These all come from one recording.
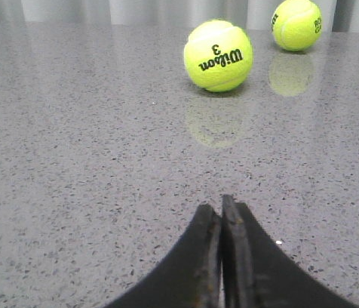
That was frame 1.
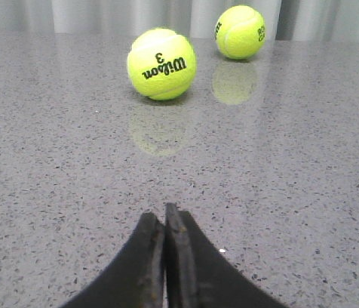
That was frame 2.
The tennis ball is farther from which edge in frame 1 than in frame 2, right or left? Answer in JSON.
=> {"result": "left"}
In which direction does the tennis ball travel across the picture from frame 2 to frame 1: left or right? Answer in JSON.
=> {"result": "right"}
